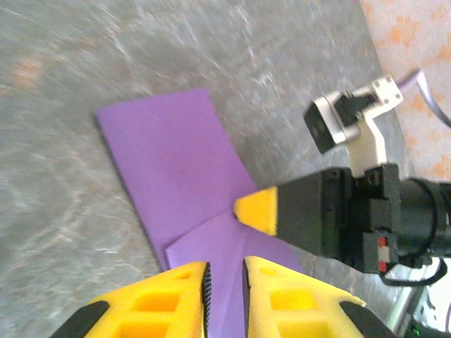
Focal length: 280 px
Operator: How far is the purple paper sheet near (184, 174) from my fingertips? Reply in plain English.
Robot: Distance is 11.8 cm.
